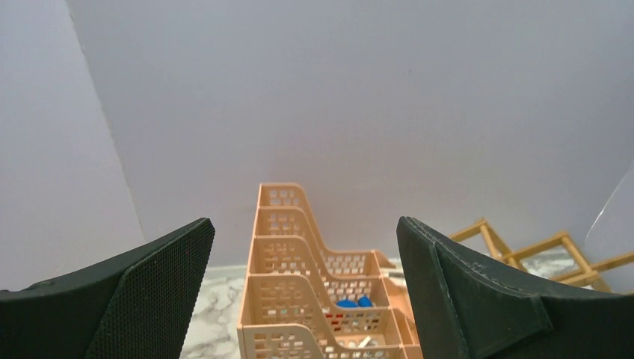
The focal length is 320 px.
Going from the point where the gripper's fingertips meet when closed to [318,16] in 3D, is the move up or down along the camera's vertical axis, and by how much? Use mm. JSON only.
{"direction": "up", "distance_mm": 300}

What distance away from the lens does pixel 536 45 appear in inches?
23.99

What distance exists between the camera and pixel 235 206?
2.391ft

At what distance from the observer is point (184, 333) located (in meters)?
0.118

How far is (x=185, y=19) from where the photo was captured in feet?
1.722

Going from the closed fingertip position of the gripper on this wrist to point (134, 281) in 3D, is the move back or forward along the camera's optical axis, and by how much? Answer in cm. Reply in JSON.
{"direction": "back", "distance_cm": 6.4}

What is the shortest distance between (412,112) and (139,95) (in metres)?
0.518

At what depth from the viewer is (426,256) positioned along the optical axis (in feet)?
0.367

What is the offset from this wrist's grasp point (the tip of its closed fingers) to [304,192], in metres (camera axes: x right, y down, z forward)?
(-0.024, 0.000, 0.512)

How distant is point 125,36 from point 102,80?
9.3 centimetres

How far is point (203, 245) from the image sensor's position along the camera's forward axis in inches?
5.41

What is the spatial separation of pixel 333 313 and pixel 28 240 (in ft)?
1.610

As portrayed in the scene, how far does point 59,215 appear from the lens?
0.460 m

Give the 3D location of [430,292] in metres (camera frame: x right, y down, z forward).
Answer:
(0.037, 0.037, 0.109)

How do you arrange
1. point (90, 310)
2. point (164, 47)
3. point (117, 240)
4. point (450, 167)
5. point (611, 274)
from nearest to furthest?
point (90, 310), point (164, 47), point (117, 240), point (450, 167), point (611, 274)

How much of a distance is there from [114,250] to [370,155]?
54.0 centimetres

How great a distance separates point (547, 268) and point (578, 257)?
1.121ft

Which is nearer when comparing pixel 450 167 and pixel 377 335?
pixel 377 335

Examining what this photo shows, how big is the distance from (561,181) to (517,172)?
0.442 ft

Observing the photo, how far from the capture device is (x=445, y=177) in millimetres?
749

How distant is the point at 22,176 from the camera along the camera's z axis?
0.395 meters

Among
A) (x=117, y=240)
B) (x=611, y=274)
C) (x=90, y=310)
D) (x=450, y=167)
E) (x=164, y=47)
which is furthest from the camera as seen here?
(x=611, y=274)

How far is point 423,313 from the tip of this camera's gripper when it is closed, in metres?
0.062

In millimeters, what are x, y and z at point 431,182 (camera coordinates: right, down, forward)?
(258, -3, 752)

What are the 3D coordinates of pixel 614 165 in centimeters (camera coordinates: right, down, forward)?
(72.9, -4.4, 79.2)

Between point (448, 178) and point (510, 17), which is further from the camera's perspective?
point (448, 178)

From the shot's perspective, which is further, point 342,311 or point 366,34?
point 342,311
